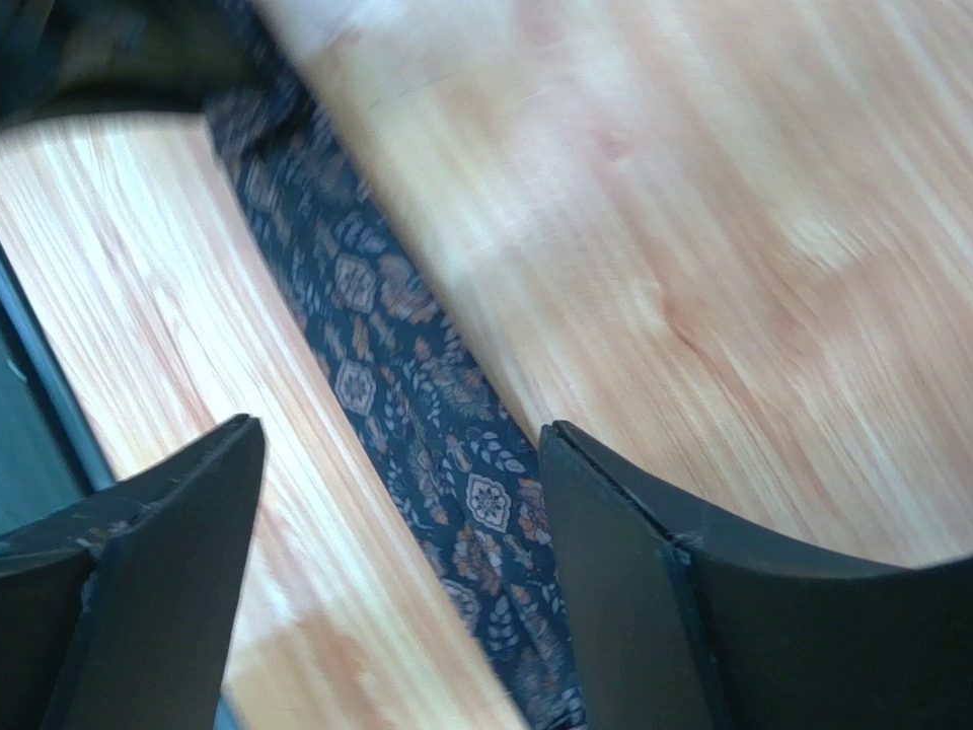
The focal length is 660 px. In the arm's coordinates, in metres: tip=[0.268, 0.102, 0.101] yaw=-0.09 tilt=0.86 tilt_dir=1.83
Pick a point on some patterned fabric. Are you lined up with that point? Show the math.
Patterned fabric: at (450, 449)
Where the gripper would land if lowered vertically: (488, 391)
Gap right in the image ≈ -0.013 m
Gap up in the image ≈ -0.021 m
Image right, in the arm's axes = (cos(yaw), sin(yaw)) = (cos(-0.09), sin(-0.09)) = (0.996, -0.090)
Image up, in the arm's axes = (-sin(yaw), cos(yaw)) = (0.090, 0.996)
Move = gap right × image right + gap up × image up = -0.013 × (0.996, -0.090) + (-0.021) × (0.090, 0.996) = (-0.015, -0.020) m
Goal = tip + move = (0.268, 0.102) + (-0.015, -0.020) = (0.253, 0.082) m
Distance to move = √((-0.015)² + (-0.020)²) = 0.025 m
Lined up (within 0.02 m)? 0.025 ≥ 0.02, so no
